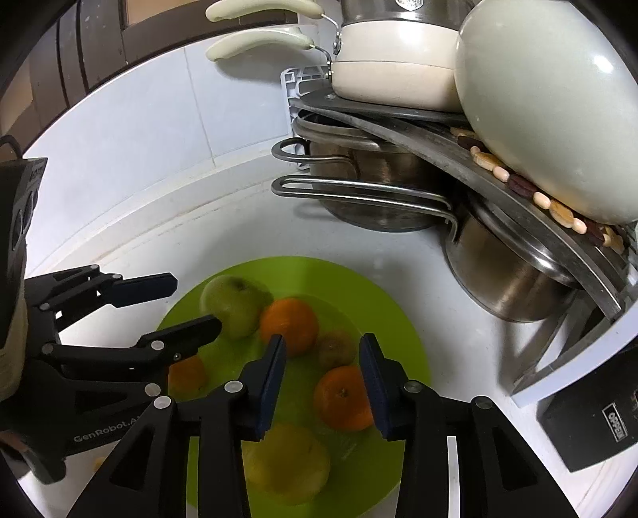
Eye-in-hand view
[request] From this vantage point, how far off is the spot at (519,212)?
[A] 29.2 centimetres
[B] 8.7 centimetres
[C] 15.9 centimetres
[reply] B
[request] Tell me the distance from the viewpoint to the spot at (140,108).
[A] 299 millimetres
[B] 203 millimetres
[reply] B
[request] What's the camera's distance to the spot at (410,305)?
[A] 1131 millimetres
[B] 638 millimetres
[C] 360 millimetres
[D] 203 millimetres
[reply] D
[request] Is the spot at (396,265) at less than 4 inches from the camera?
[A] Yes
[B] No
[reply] B
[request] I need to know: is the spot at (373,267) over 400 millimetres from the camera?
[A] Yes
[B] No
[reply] B
